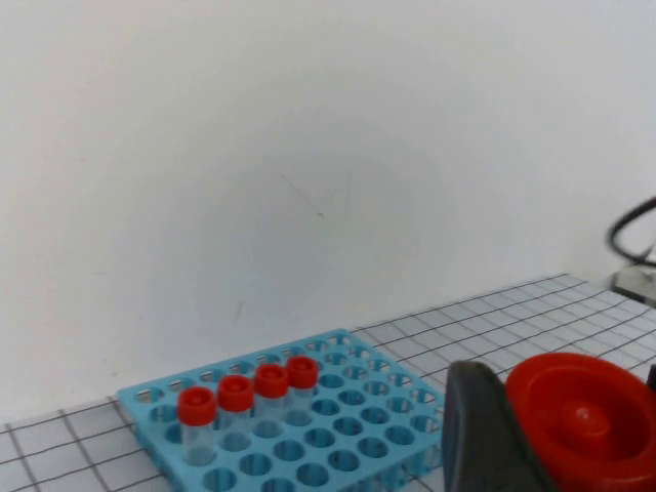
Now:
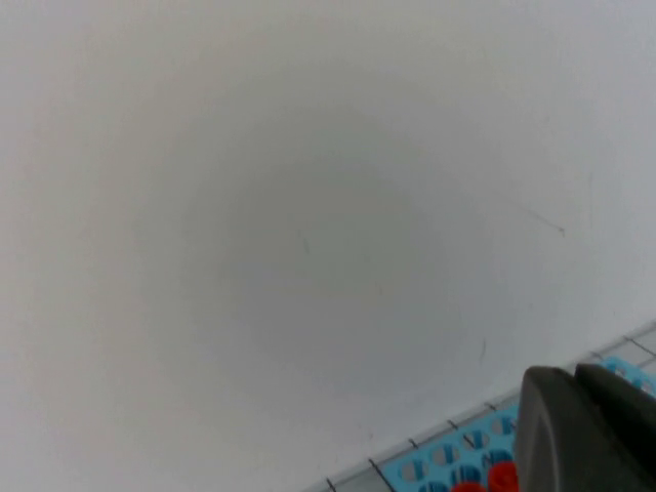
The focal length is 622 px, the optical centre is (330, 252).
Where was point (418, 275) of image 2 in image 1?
[191, 218]
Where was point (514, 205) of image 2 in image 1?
[286, 178]
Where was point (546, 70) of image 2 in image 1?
[330, 69]
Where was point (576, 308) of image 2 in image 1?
[323, 287]
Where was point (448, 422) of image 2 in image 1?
[193, 371]
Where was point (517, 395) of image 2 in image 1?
[260, 357]
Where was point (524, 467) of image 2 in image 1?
on the gripper
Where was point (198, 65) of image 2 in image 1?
out of view
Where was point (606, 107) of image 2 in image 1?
[371, 117]
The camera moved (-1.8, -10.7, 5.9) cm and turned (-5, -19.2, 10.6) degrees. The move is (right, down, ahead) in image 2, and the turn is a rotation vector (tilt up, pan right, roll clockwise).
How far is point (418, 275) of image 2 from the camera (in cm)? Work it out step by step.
Match in image 1: (191, 218)
Lens distortion: small
With the camera's turn undone = (191, 218) rotated by (5, 19.2, -10.6) degrees = (392, 171)
Parallax in y = 171 - 275 = -104 px
Pixels from centre = 171 - 252 = -81 px
Depth = (focal length × move down - pixels from centre × move ahead) / parallax = (622 × (-10.7) - (-81) × 5.9) / (-104) = (-6655.4 - (-477.9)) / (-104) = -6177.5 / (-104) = 59.4 cm
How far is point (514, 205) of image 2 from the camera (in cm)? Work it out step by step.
Match in image 1: (286, 178)
Lens distortion: small
With the camera's turn undone = (286, 178) rotated by (5, 19.2, -10.6) degrees = (479, 109)
Parallax in y = 109 - 205 = -96 px
Pixels from centre = 109 - 252 = -143 px
Depth = (focal length × move down - pixels from centre × move ahead) / parallax = (622 × (-10.7) - (-143) × 5.9) / (-96) = (-6655.4 - (-843.7)) / (-96) = -5811.7 / (-96) = 60.5 cm
